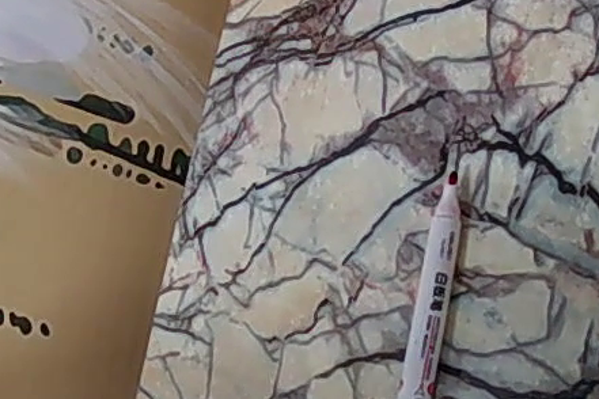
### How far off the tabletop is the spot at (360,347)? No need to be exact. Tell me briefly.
It's 0 cm up.

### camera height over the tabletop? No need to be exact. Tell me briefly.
It's 31 cm up.

